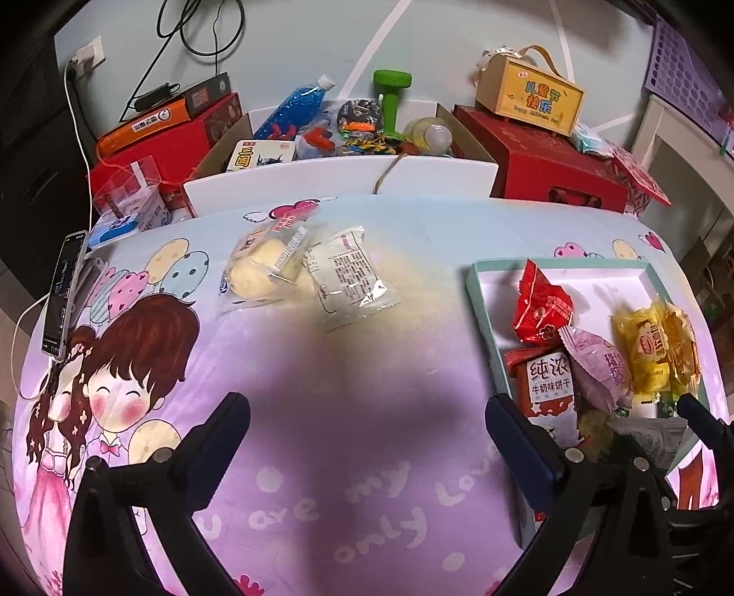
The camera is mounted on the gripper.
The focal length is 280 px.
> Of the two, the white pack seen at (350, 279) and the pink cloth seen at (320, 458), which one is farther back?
The white pack is deeper.
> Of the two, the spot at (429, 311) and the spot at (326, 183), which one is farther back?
The spot at (326, 183) is deeper.
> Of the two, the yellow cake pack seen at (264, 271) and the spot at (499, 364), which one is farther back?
The yellow cake pack seen at (264, 271) is deeper.
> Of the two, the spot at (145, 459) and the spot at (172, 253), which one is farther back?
The spot at (172, 253) is deeper.
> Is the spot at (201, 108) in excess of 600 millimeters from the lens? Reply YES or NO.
NO
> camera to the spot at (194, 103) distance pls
297 millimeters or so.
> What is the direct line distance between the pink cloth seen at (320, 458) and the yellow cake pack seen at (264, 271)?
The distance is about 138 millimeters.
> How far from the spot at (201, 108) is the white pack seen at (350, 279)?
It comes to 434 millimeters.
